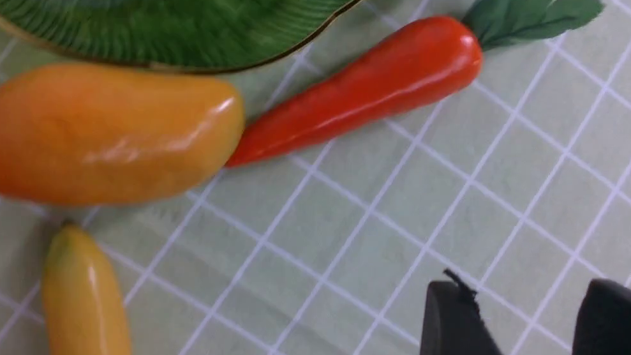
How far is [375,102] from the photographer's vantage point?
28.9cm

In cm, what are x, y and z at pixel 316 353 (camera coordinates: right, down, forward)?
(0.1, 9.6, 31.4)

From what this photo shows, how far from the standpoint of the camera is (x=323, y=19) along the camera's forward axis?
0.28 metres

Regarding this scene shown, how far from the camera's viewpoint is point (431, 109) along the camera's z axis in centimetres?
33.5

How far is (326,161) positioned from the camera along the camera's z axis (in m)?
0.32

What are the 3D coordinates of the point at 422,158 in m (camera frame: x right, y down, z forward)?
(0.061, -0.011, 0.333)

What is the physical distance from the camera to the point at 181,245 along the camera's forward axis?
30.0 centimetres

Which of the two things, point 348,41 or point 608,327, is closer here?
point 608,327

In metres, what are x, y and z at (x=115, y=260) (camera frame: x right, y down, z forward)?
(-0.102, 0.043, 0.292)

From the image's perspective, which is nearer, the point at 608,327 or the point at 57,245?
the point at 608,327

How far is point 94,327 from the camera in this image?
247 millimetres

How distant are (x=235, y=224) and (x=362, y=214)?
0.233 feet

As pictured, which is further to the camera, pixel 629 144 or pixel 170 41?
pixel 629 144

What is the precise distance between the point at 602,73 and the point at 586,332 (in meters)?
0.29

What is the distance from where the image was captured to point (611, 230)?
35.9 centimetres

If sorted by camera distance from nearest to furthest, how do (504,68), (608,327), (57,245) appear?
(608,327)
(57,245)
(504,68)

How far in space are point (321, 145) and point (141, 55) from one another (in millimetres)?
106

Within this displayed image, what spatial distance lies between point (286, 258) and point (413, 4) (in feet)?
0.53

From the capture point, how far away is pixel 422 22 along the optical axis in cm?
29.2

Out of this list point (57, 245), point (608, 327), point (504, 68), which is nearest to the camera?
point (608, 327)

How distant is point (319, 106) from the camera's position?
288mm

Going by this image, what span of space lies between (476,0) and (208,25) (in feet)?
0.52

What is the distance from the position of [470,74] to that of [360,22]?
2.82 inches
